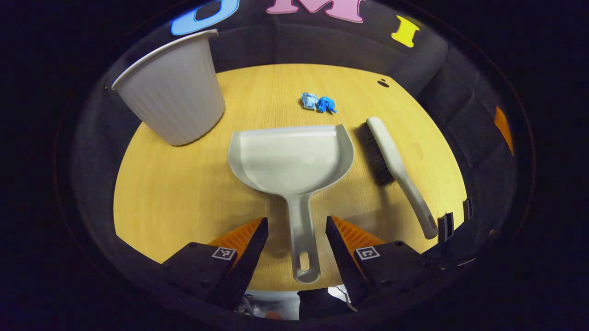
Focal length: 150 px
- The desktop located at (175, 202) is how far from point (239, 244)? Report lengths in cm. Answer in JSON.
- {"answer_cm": 19.5}
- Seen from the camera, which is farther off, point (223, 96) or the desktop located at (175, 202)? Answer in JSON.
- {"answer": "point (223, 96)"}
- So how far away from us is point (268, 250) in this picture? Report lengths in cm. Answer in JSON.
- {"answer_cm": 16.4}
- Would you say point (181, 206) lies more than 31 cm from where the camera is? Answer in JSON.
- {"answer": false}
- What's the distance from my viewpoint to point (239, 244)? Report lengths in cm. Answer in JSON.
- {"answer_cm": 8.5}
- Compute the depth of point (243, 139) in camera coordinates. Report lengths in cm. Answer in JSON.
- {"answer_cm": 22.9}
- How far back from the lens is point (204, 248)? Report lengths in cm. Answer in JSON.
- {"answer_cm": 6.7}
